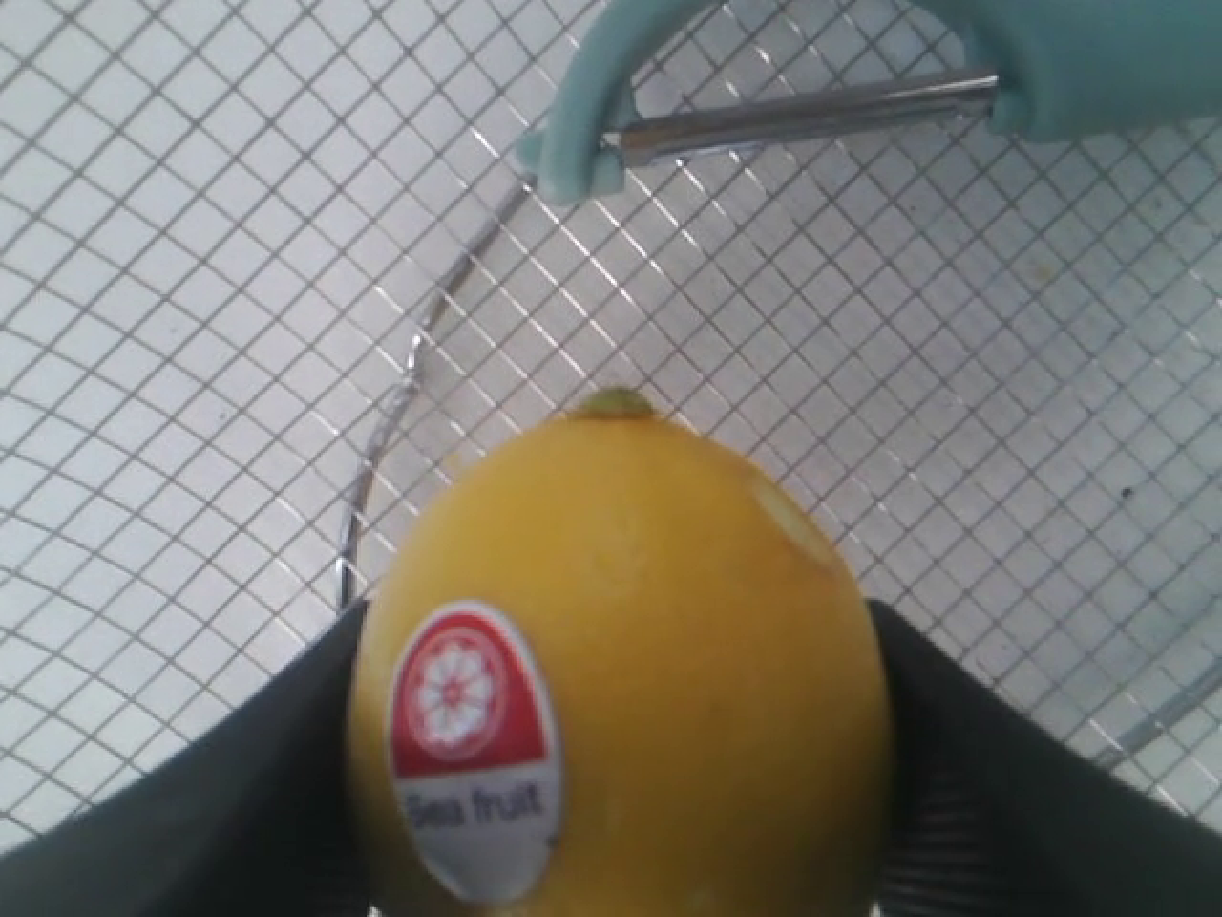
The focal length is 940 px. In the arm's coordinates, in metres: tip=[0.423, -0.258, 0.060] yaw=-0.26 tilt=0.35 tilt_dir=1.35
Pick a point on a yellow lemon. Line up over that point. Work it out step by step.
Yellow lemon: at (631, 652)
Where the gripper would land: (621, 666)
Gap right in the image ~ 0.001 m
Gap up in the image ~ 0.013 m
Image right, in the arm's axes = (cos(yaw), sin(yaw)) = (cos(-0.26), sin(-0.26)) = (0.966, -0.257)
Image up, in the arm's axes = (-sin(yaw), cos(yaw)) = (0.257, 0.966)
Move = gap right * image right + gap up * image up = 0.001 * (0.966, -0.257) + 0.013 * (0.257, 0.966) = (0.004, 0.012) m
Goal = tip + move = (0.423, -0.258) + (0.004, 0.012) = (0.427, -0.246) m
Length of the move = sqrt(0.004**2 + 0.012**2) = 0.013 m
Already lined up (within 0.02 m)? 0.013 < 0.02, so yes
